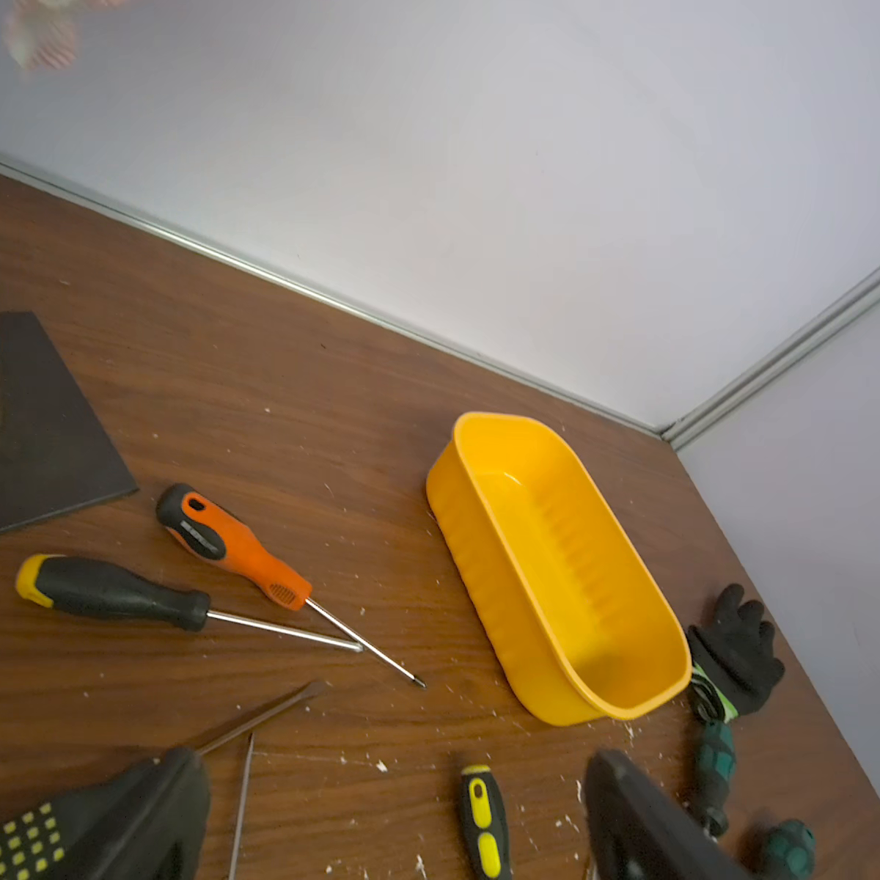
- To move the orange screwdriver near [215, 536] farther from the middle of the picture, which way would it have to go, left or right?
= left
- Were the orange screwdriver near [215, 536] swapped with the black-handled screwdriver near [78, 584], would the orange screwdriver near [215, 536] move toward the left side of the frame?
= yes
